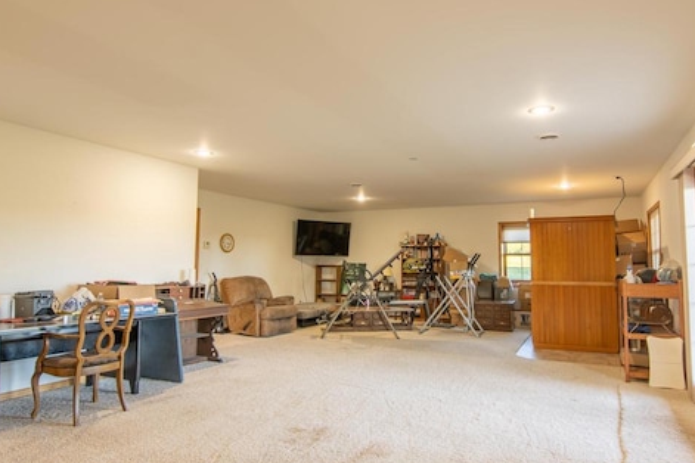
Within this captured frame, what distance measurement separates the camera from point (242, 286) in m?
8.18

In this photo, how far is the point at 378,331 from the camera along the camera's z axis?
8424 mm

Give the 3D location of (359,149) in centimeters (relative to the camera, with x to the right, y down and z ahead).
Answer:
(15, -92, 523)

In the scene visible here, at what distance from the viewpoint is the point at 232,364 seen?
5664 millimetres

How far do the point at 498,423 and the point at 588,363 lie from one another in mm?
2691

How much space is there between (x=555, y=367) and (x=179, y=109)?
4791 millimetres

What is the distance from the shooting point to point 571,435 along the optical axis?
3.17m

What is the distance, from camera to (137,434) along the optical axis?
135 inches

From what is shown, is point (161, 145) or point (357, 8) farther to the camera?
point (161, 145)

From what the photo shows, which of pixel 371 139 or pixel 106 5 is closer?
pixel 106 5

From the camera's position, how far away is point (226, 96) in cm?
371

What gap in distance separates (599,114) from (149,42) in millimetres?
3429

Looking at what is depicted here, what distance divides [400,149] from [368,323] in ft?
14.2

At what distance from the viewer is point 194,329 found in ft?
19.4

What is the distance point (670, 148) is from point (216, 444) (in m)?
5.22

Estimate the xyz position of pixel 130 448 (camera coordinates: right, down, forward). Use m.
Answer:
(-1.39, 1.41, 3.15)

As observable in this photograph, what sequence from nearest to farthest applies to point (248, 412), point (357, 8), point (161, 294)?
point (357, 8), point (248, 412), point (161, 294)

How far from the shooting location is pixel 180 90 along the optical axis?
3612 millimetres

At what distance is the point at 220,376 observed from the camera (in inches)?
200

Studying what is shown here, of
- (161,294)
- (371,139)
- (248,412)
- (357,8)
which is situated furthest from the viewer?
(161,294)

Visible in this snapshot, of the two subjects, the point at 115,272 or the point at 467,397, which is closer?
the point at 467,397

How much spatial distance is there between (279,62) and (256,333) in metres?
5.71

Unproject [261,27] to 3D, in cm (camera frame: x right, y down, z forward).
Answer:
(-46, -112, 259)
